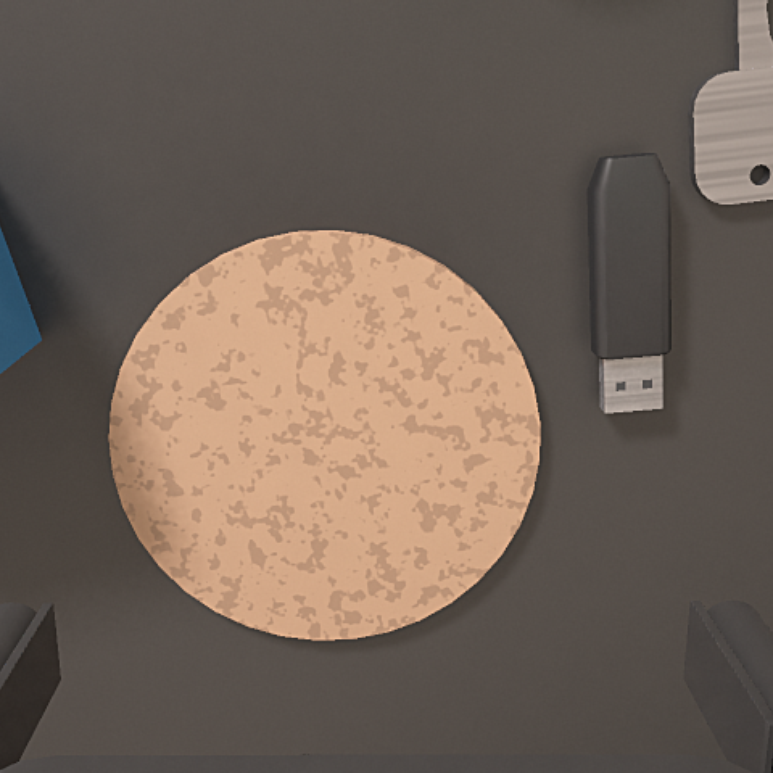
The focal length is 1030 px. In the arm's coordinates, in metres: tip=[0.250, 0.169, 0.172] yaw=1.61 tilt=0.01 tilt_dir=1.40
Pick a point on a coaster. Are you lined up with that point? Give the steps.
Coaster: at (324, 435)
Spot straight below the gripper: (365, 443)
Offset right in the picture ≈ -0.008 m
Offset up in the picture ≈ 0.001 m
Picture right, in the arm's axes = (cos(yaw), sin(yaw)) = (cos(1.61), sin(1.61)) = (-0.039, 0.999)
Picture up, in the arm's axes = (-sin(yaw), cos(yaw)) = (-0.999, -0.039)
Move = offset right × picture right + offset up × picture up = -0.008 × (-0.039, 0.999) + 0.001 × (-0.999, -0.039) = (-0.001, -0.008) m
New position = tip + move = (0.250, 0.169) + (-0.001, -0.008) = (0.249, 0.161) m
Length of the move = √((-0.001)² + (-0.008)²) = 0.008 m
Lined up (within 0.02 m)? 0.008 < 0.02, so yes
